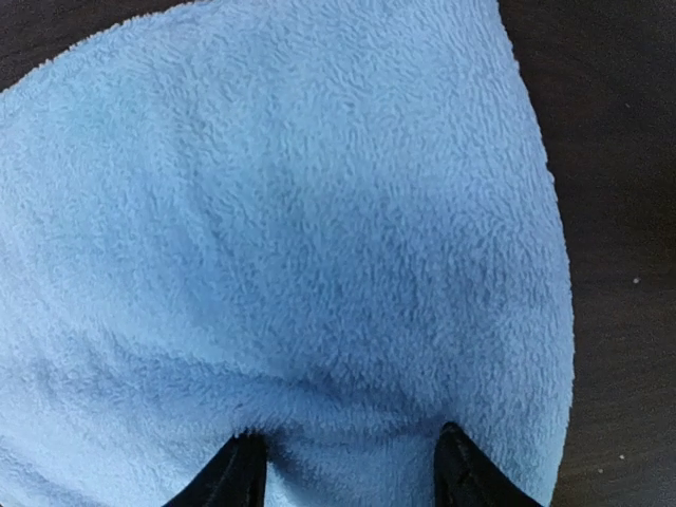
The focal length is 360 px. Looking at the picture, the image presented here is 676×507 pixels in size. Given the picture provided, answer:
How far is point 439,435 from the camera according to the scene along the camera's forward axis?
8.8cm

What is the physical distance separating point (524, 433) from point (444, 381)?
32 millimetres

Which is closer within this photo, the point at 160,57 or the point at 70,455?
the point at 160,57

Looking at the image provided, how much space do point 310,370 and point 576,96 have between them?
10.7 cm

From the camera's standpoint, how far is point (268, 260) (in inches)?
3.34

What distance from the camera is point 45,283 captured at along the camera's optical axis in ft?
0.293

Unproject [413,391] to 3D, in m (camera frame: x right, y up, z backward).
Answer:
(0.019, -0.038, -0.091)

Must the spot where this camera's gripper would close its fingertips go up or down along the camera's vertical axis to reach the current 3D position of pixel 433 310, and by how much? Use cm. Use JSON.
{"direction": "up", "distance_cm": 4.0}

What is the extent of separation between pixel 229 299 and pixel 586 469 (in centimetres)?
15.5

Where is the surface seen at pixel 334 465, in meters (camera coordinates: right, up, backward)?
(-0.003, -0.064, -0.094)

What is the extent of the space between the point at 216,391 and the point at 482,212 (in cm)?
8.8

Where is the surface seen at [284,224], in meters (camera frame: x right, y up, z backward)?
(-0.014, 0.006, -0.083)

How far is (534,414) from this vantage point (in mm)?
87

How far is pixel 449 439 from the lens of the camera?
0.264 feet

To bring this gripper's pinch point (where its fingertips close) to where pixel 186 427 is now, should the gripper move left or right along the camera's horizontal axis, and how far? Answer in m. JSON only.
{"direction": "left", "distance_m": 0.051}

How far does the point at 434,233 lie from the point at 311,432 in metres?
0.065

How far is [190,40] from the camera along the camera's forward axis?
74 millimetres

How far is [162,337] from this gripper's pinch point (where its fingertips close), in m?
0.062

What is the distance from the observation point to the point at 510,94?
0.080m

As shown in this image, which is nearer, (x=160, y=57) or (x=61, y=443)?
(x=160, y=57)

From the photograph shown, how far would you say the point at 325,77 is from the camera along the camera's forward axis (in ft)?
0.252

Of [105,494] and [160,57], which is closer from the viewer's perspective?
[160,57]

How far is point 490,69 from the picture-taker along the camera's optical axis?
3.11 inches

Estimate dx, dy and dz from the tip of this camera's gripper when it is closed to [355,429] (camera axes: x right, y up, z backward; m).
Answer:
(0.002, 0.004, -0.001)

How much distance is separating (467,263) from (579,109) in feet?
0.186
